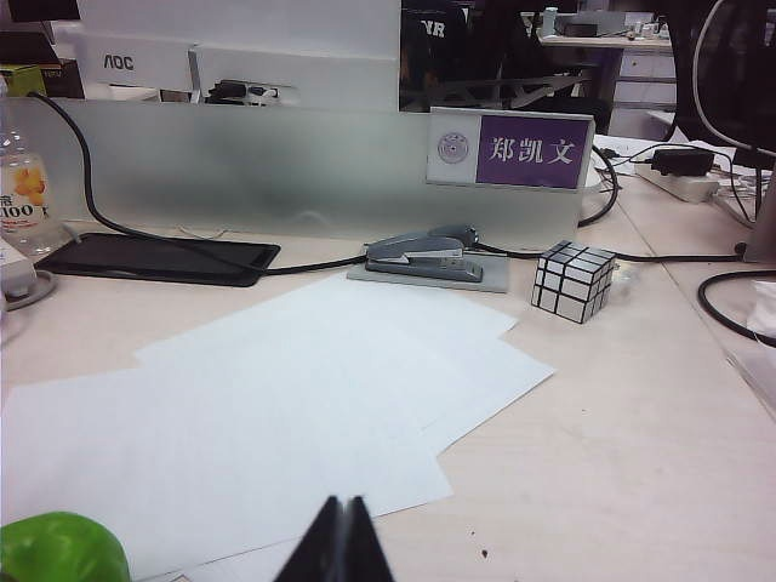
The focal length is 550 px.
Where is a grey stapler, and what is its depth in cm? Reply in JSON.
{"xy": [432, 254], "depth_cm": 62.1}
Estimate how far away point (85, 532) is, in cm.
25.9
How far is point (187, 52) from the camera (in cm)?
81.8
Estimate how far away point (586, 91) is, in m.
3.472
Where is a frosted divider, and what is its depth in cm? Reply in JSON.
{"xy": [306, 172], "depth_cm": 69.8}
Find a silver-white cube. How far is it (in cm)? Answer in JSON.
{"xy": [572, 281], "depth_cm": 54.0}
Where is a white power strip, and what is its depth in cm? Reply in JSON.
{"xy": [17, 272], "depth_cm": 55.6}
